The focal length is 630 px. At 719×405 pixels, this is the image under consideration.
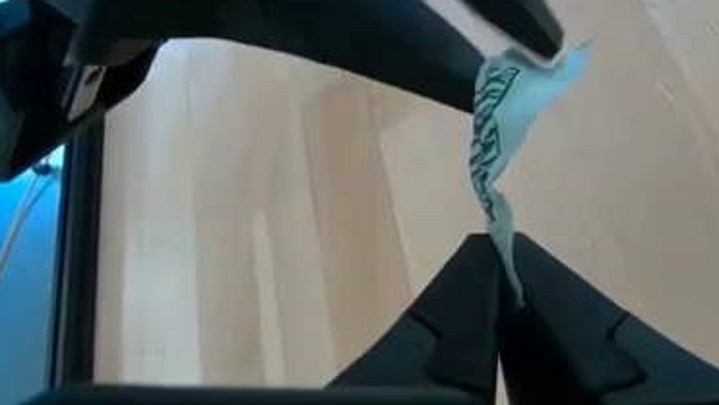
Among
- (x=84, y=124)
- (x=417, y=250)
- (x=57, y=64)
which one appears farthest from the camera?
(x=417, y=250)

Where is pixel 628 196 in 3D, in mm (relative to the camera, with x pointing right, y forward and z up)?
(104, 233, 2)

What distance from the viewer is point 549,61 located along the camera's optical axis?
0.378ft

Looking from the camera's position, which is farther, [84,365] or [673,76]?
[84,365]

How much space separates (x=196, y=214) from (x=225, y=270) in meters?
0.052

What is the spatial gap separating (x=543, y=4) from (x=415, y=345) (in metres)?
0.075

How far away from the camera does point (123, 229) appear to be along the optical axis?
449 millimetres

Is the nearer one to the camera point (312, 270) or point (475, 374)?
point (475, 374)

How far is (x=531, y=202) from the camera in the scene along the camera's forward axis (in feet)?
0.849

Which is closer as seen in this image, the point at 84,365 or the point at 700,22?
the point at 700,22

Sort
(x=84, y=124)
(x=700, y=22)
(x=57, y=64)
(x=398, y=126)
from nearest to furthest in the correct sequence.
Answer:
(x=57, y=64)
(x=84, y=124)
(x=700, y=22)
(x=398, y=126)

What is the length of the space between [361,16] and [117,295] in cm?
36.2

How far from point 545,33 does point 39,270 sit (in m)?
2.454

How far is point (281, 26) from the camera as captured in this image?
123 millimetres

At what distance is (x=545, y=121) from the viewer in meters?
0.265

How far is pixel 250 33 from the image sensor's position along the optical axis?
125 mm

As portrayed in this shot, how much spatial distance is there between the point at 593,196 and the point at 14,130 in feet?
0.643

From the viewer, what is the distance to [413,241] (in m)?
0.292

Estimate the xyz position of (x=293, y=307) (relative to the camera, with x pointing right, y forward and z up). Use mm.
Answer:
(-33, 329, -53)

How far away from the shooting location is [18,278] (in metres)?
2.356

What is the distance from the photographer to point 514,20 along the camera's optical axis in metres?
0.112

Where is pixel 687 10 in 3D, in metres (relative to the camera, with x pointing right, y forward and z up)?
(0.133, 0.237, 0.077)

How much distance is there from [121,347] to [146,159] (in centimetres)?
12.9
